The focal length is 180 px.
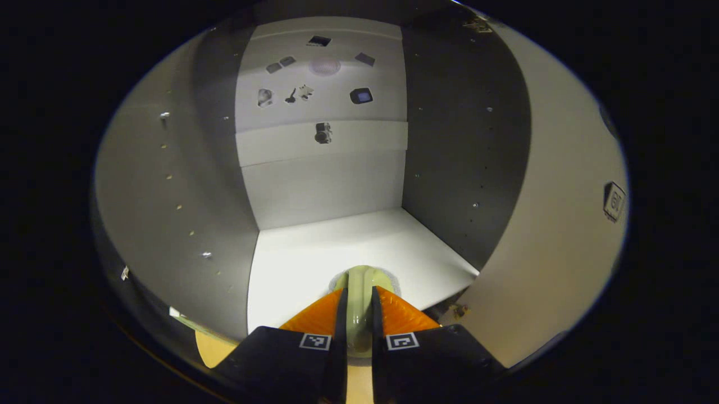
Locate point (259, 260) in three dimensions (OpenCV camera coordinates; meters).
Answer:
(-0.173, 0.111, 0.267)

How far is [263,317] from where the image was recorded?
161mm

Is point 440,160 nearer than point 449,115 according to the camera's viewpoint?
No

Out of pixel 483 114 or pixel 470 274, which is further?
pixel 470 274

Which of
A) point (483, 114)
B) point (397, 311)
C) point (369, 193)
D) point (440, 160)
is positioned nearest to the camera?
point (397, 311)

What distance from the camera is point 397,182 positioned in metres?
0.416

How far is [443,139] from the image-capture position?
0.266m

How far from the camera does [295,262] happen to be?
0.885ft

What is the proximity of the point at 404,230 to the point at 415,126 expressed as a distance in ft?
0.811

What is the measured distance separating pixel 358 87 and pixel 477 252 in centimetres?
40.9

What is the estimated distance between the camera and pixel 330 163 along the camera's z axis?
1.137 ft

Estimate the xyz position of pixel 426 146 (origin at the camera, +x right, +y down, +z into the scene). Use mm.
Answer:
(132, -129, 315)

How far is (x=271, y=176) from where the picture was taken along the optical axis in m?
0.319

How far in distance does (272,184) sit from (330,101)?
0.722 feet

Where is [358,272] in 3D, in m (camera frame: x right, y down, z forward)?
(0.000, 0.071, 0.155)

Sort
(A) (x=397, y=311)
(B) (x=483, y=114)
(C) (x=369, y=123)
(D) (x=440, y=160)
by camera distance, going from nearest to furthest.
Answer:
(A) (x=397, y=311) < (B) (x=483, y=114) < (D) (x=440, y=160) < (C) (x=369, y=123)

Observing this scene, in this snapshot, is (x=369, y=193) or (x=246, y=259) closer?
(x=246, y=259)

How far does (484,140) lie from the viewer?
7.32 inches

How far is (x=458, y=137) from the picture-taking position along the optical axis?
0.232 m

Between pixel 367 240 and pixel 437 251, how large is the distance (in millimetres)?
130

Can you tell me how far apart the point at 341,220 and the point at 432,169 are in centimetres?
23.1

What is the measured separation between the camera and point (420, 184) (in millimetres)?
359

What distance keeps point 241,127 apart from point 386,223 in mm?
375
